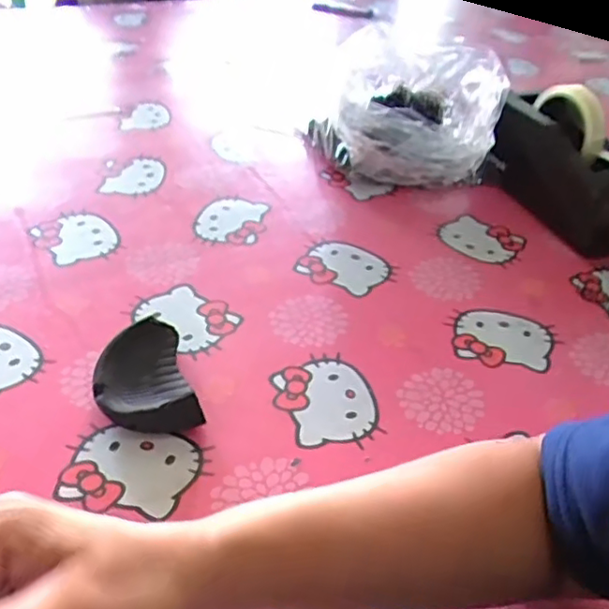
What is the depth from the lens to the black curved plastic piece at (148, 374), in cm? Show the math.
Edges: (143, 318), (179, 433)
Real span across the line of sight ≈ 8.8 cm
Span in the image = √((179 - 143)² + (433 - 318)²) = 121 px
Focal length ≈ 620 px
Depth = focal length × real span / span in the image = 620 × 8.8 / 121 = 45.1 cm
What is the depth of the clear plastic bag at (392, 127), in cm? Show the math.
Edges: (313, 92), (494, 138)
Real span across the line of sight ≈ 22.1 cm
Span in the image = √((494 - 313)² + (138 - 92)²) = 187 px
Depth = focal length × real span / span in the image = 620 × 22.1 / 187 = 73.3 cm
